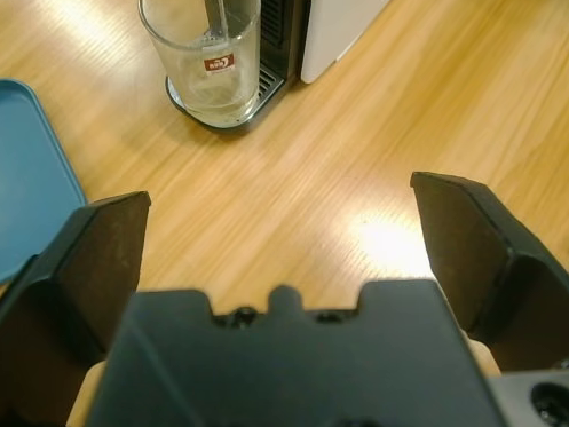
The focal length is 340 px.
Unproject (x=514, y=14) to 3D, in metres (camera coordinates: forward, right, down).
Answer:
(0.360, 0.241, -0.208)

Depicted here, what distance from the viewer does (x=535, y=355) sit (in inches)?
2.86

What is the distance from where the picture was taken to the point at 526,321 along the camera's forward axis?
7.6cm

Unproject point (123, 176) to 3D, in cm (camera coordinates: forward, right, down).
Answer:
(28.0, -13.5, -3.1)

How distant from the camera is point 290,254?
271mm

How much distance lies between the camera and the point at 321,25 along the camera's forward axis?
0.249 meters

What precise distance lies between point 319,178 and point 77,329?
23.5 centimetres

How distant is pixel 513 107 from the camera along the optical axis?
1.070ft

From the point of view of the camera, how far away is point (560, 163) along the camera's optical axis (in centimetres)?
31.2

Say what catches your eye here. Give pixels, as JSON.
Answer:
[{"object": "glass", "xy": [203, 34]}]

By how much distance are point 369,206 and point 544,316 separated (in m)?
0.220

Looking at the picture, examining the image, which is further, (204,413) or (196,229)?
(196,229)

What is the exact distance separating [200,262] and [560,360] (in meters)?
0.231

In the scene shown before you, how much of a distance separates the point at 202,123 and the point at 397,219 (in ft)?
0.588

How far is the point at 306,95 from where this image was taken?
315 millimetres

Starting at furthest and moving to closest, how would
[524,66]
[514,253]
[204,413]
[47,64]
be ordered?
[524,66] > [47,64] > [514,253] > [204,413]

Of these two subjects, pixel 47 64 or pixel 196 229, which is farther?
pixel 47 64

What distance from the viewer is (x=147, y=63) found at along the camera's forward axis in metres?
0.313
